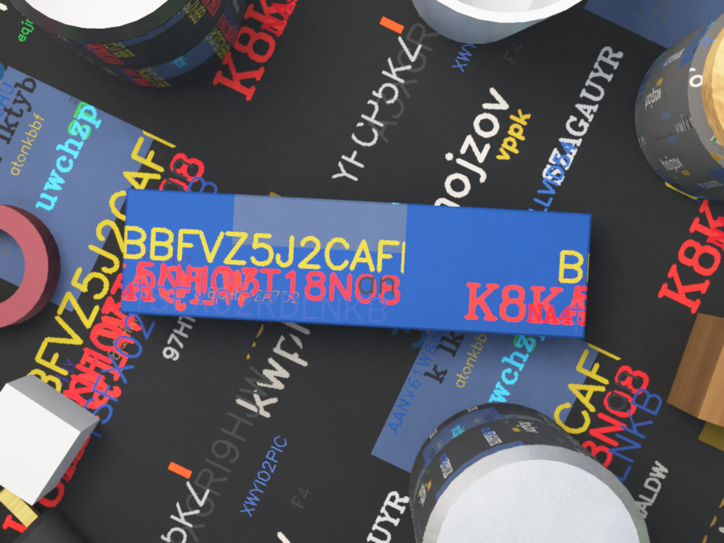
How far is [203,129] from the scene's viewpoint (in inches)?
18.70

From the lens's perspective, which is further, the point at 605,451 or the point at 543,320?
the point at 605,451

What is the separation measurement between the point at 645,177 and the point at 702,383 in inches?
3.53

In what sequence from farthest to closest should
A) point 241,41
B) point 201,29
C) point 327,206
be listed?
point 241,41, point 327,206, point 201,29

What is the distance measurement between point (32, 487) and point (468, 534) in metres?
0.178

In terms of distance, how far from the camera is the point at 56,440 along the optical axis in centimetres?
44.3

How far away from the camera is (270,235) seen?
1.432ft

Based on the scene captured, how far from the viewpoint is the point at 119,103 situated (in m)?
0.475

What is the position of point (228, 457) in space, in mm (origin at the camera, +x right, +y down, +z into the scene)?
(-55, 77, 478)

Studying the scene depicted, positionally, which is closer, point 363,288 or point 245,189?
point 363,288

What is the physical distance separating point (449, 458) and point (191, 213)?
133mm

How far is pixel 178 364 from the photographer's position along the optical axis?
47.7cm

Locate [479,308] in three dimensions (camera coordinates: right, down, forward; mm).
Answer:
(44, 14, 437)

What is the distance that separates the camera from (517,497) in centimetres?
36.7

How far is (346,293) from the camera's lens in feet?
1.434

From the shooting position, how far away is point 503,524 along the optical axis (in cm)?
36.8

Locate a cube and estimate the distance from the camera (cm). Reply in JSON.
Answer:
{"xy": [39, 436], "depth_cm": 44.3}

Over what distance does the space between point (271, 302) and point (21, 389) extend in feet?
0.341
